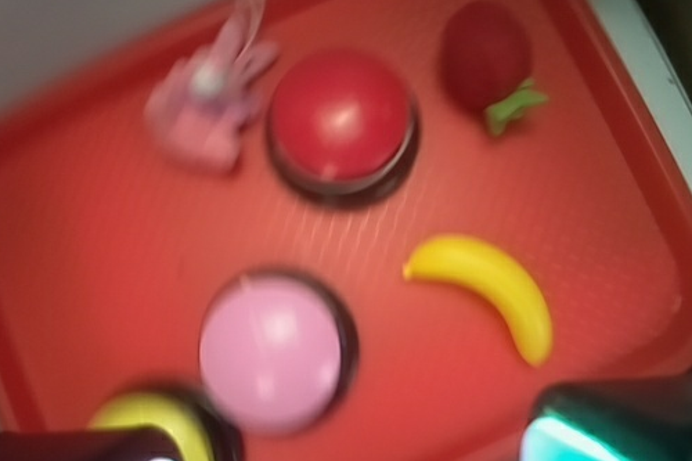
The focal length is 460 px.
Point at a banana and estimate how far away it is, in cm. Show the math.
Location: (464, 260)
Endpoints: (423, 244), (551, 331)
Apparent size = sqrt((551 - 423)**2 + (331 - 244)**2) = 155 px
Real size ~ 8.5 cm
Distance from the camera = focal length * real size / apparent size = 460 * 8.5 / 155 = 25.2 cm
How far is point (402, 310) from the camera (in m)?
0.261
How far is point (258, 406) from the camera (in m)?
0.237
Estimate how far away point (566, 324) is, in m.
0.258
